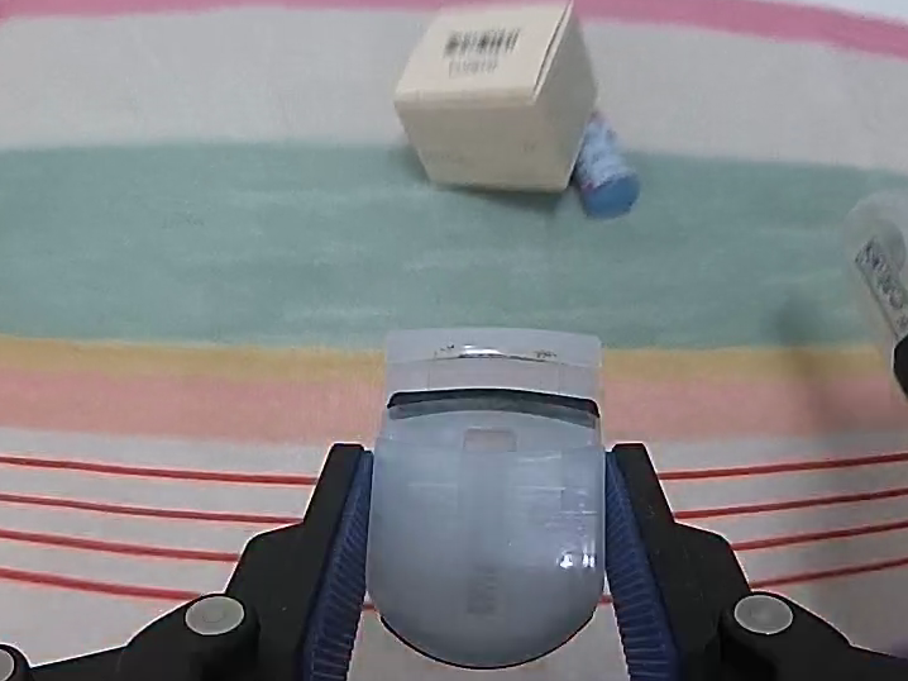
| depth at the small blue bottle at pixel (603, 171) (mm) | 263 |
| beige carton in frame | Yes. |
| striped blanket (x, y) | (184, 228) |
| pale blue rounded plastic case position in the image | (487, 519) |
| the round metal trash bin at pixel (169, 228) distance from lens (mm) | Round metal trash bin not visible. |
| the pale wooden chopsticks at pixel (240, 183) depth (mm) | Can't see any pale wooden chopsticks. |
